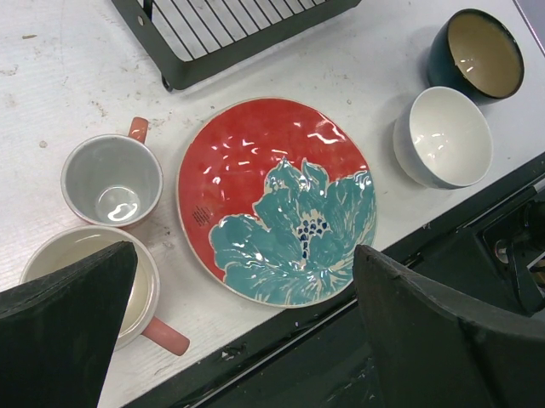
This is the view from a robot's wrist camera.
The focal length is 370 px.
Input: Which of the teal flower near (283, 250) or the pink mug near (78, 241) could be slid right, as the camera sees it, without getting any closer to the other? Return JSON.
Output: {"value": "the teal flower"}
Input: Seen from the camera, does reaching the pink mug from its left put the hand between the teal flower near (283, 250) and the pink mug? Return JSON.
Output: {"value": "no"}
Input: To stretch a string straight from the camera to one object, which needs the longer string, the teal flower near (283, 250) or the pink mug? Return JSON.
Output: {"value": "the teal flower"}
